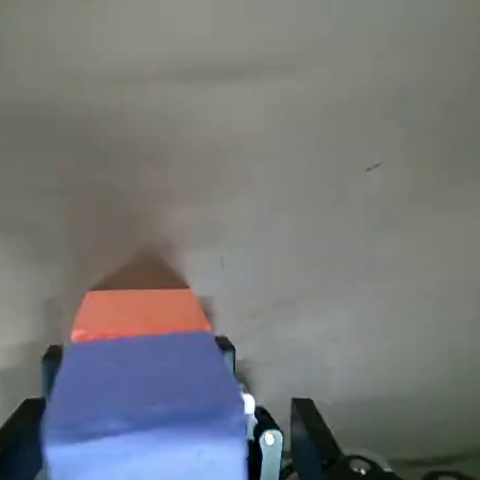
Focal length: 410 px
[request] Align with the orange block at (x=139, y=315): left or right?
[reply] Looks like left.
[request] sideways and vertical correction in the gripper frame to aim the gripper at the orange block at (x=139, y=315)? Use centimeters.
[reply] Shift 1.6 cm to the left and 2.5 cm up.
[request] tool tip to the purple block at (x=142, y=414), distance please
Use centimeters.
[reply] 4.4 cm.
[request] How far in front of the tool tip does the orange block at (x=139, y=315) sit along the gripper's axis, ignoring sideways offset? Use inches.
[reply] Approximately 1.3 in.
